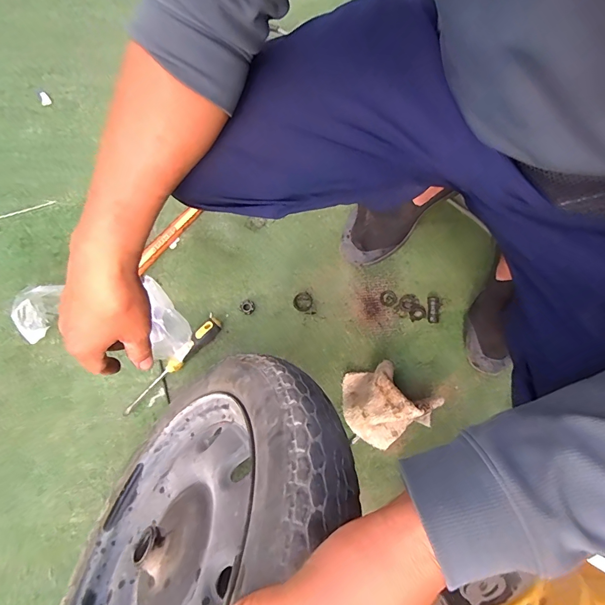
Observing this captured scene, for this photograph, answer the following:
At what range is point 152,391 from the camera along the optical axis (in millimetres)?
618

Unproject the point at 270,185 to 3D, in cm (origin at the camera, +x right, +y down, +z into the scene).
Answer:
(-3.2, -11.6, 37.5)

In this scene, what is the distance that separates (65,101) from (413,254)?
756 millimetres

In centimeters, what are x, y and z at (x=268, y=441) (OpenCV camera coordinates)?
(-2.8, 11.4, 31.0)

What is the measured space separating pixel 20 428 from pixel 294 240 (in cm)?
55.6

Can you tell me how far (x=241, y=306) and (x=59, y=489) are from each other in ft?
1.31

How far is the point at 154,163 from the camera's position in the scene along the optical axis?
11.49 inches

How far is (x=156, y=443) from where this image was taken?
0.52 metres

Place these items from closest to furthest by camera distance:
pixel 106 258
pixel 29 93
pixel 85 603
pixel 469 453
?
pixel 469 453, pixel 106 258, pixel 85 603, pixel 29 93

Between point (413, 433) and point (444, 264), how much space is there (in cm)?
29.8

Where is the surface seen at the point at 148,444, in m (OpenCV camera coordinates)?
(-0.215, 0.198, 0.525)

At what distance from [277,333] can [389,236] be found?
0.25 m

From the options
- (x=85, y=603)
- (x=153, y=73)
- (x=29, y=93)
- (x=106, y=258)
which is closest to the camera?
(x=153, y=73)

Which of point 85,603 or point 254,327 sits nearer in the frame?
point 85,603

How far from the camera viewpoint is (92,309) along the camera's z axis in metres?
0.32

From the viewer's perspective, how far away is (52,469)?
599 millimetres

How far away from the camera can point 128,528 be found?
1.595 feet

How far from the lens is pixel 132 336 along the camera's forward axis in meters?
0.36

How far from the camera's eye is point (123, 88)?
0.28m

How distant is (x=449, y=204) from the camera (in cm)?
67.6

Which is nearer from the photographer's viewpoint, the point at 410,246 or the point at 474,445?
the point at 474,445

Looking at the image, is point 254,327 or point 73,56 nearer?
point 254,327

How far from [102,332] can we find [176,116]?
0.19m
